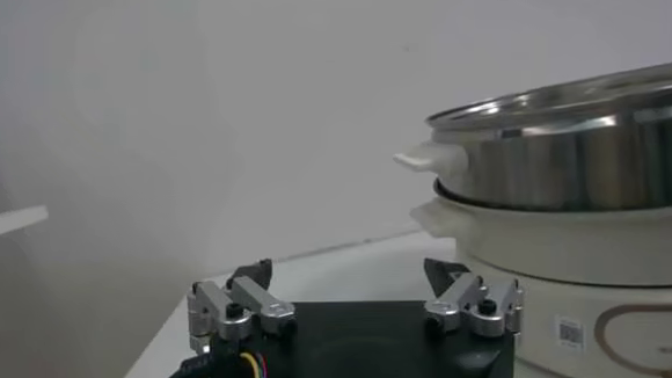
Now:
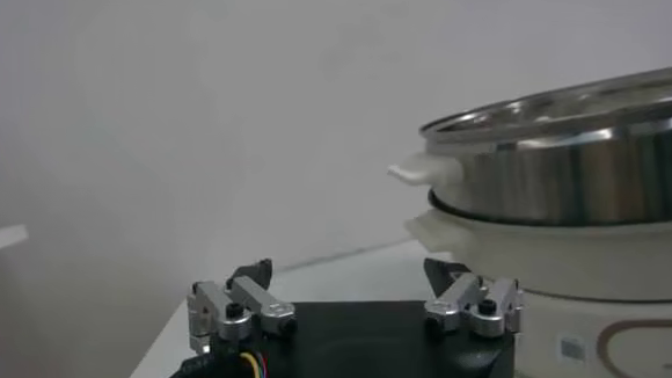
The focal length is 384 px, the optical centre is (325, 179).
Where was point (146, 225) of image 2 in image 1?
[155, 211]
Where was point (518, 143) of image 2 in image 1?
[523, 130]
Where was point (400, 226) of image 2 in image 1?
[405, 214]
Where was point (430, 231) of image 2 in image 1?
[434, 218]
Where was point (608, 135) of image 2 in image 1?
[612, 121]
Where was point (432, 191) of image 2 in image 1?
[438, 180]
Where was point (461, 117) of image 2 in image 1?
[470, 109]
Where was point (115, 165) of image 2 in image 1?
[125, 151]
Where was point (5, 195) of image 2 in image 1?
[18, 179]
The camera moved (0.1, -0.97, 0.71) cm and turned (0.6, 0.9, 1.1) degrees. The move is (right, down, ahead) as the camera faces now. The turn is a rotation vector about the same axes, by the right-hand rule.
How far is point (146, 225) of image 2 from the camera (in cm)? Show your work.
Same point in image 1: (155, 211)
Lens distortion: small
With the camera's turn undone = (155, 211) rotated by (-0.6, -0.9, -1.1) degrees = (148, 219)
Parallax in y = 219 - 225 = -6 px, too small to triangulate
Depth ≈ 68.1 cm
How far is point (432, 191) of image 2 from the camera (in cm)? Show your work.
Same point in image 1: (438, 180)
Lens distortion: small
With the camera's turn undone = (438, 180) rotated by (-0.6, -0.9, -1.1) degrees = (432, 182)
Parallax in y = 182 - 191 = -9 px, too small to triangulate
Depth ≈ 37.1 cm
